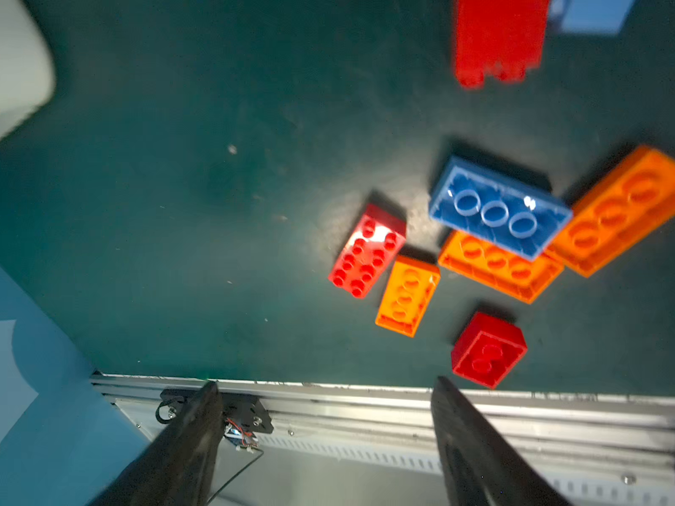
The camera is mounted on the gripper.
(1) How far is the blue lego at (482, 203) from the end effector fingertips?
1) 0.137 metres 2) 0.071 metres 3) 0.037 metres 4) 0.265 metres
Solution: 1)
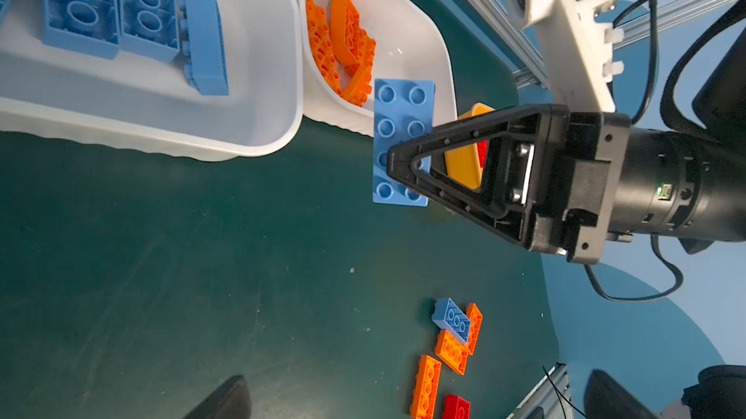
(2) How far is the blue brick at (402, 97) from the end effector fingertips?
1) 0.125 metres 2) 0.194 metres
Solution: 1)
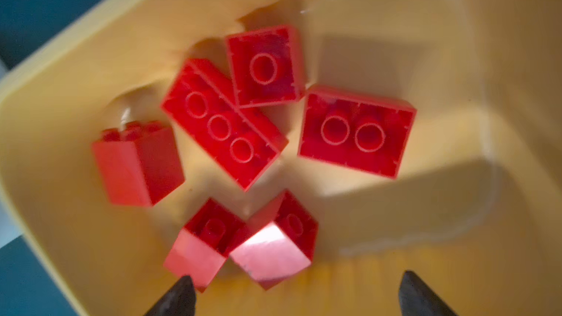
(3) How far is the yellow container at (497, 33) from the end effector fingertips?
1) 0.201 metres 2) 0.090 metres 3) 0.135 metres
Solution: 3)
